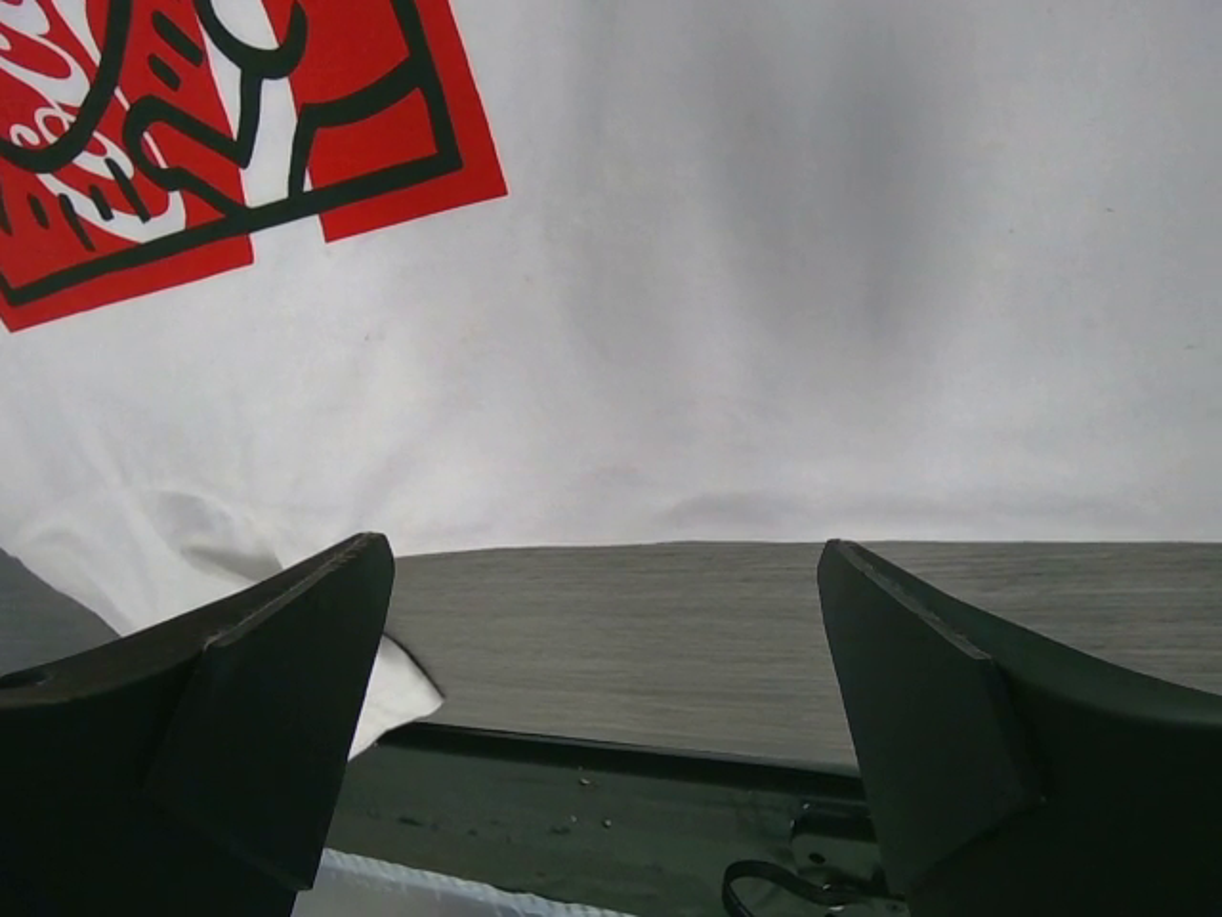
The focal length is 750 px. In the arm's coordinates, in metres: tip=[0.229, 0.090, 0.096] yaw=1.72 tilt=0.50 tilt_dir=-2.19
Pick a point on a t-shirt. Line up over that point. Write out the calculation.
T-shirt: pixel (443, 276)
Where the gripper would land: (709, 385)
Gap right in the picture ≈ -0.084 m
Gap up in the picture ≈ 0.023 m
Picture right, in the arm's axes = (cos(yaw), sin(yaw)) = (cos(1.72), sin(1.72)) = (-0.149, 0.989)
Picture up, in the arm's axes = (-sin(yaw), cos(yaw)) = (-0.989, -0.149)
Move = gap right * picture right + gap up * picture up = -0.084 * (-0.149, 0.989) + 0.023 * (-0.989, -0.149) = (-0.010, -0.087) m
New position = tip + move = (0.229, 0.090) + (-0.010, -0.087) = (0.219, 0.003) m
Distance to move = sqrt((-0.010)^2 + (-0.087)^2) = 0.088 m
Already lined up (within 0.02 m)? 0.088 >= 0.02, so no
